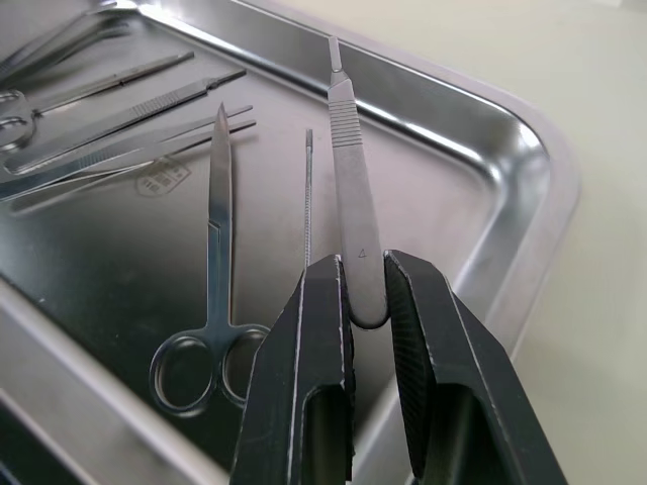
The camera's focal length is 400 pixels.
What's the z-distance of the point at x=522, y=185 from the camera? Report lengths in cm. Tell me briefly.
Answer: Around 17.3 cm.
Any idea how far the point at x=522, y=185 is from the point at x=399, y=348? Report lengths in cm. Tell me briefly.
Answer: The distance is about 12.9 cm.
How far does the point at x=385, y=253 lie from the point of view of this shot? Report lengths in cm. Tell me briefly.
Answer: It's 9.6 cm away.
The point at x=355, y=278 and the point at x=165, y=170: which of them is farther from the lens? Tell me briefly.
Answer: The point at x=165, y=170 sits farther back.
